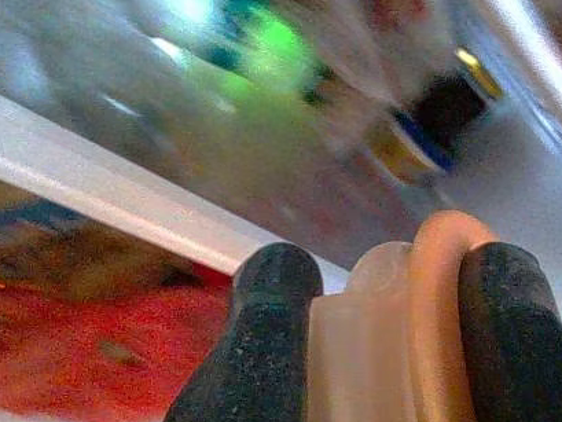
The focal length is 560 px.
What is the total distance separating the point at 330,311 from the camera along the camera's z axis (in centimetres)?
8.6

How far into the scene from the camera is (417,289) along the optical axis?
8.4 centimetres

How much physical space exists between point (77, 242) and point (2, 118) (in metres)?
0.17

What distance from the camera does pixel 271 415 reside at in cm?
6.1

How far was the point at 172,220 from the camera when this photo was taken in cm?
25.1

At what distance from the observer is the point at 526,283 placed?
79mm

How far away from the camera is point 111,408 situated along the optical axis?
37.4 centimetres

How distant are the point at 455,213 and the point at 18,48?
0.26 meters

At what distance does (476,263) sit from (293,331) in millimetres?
33

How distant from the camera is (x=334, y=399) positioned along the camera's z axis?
0.07 meters

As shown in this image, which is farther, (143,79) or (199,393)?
(143,79)

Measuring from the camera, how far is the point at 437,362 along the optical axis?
72 mm

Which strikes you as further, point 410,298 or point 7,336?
point 7,336

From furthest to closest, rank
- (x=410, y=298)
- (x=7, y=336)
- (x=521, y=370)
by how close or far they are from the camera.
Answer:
1. (x=7, y=336)
2. (x=410, y=298)
3. (x=521, y=370)

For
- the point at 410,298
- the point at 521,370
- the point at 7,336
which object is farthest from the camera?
the point at 7,336

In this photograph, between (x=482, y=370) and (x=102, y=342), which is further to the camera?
(x=102, y=342)

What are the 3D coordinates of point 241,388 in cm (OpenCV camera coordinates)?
(-0.5, 2.0, 6.4)

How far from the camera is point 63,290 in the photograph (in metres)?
0.37

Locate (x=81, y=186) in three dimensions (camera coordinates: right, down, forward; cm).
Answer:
(-7.5, -0.9, 22.2)

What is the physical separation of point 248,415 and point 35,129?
0.18 m

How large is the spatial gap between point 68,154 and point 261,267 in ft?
0.50

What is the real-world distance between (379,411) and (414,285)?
0.85 inches

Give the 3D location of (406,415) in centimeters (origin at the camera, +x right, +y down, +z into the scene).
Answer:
(1.6, 2.7, 7.0)
